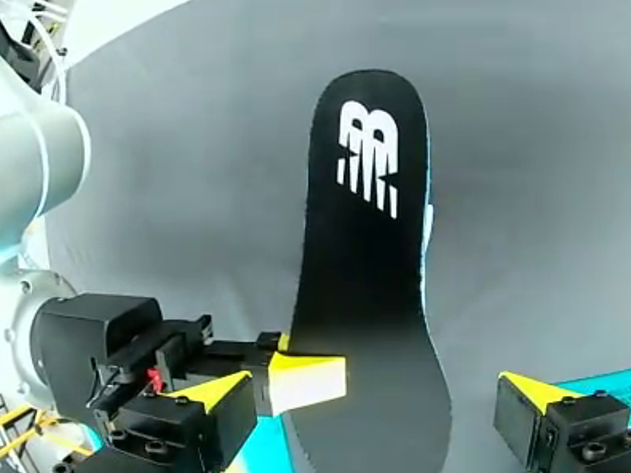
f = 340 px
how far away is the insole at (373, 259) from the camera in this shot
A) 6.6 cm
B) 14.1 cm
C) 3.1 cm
B) 14.1 cm
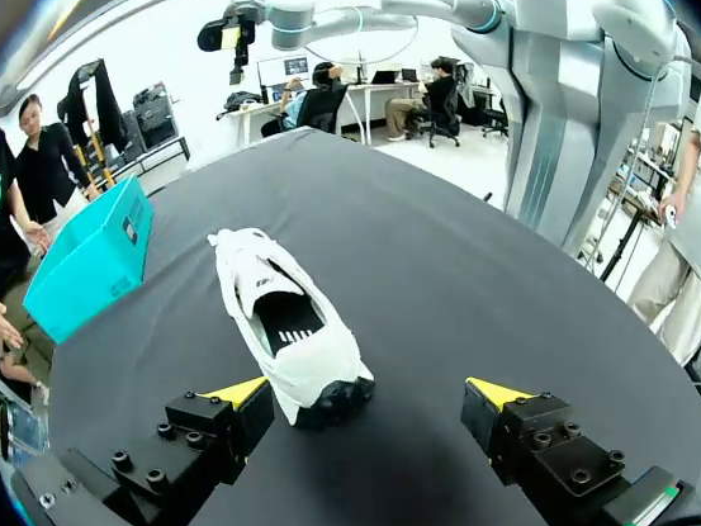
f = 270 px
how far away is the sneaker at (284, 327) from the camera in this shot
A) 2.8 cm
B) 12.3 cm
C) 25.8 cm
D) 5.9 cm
C) 25.8 cm
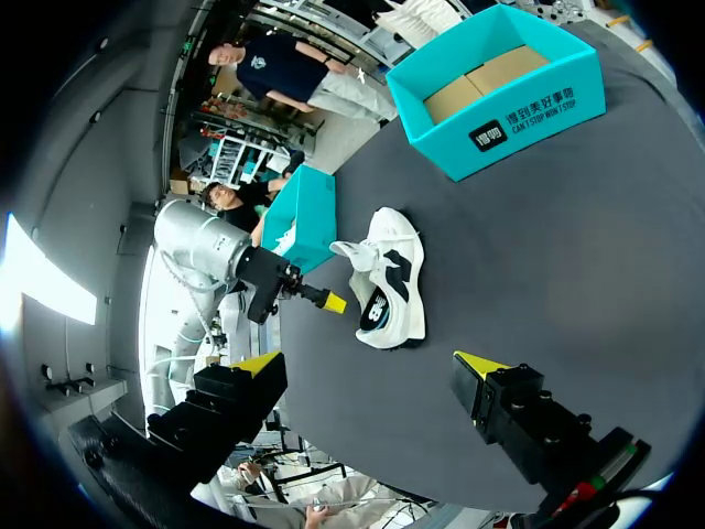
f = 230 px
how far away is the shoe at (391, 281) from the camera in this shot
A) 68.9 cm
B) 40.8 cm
B) 40.8 cm
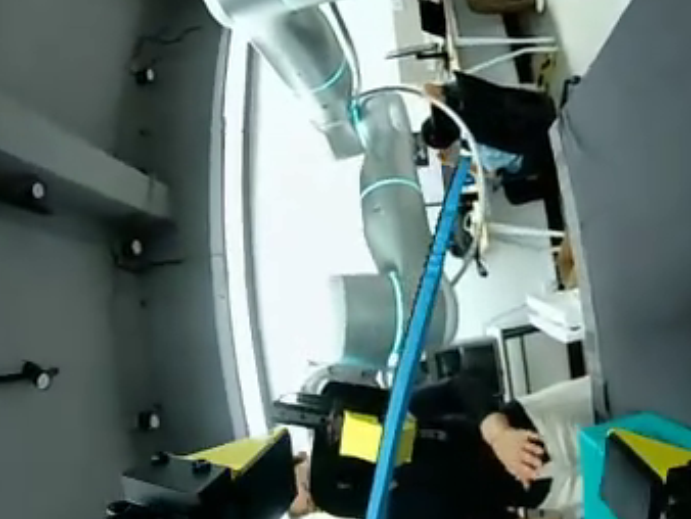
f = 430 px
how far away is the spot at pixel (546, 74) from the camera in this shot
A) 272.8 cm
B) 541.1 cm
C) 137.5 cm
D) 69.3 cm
A) 272.8 cm
